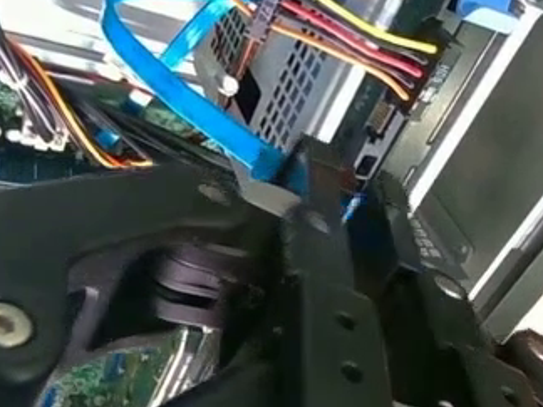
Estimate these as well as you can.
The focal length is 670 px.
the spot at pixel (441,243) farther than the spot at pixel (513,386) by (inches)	7.5
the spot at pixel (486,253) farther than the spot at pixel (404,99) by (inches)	2.2
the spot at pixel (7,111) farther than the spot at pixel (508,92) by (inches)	1.7
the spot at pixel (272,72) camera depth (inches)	9.7
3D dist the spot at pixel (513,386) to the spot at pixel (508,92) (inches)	7.8
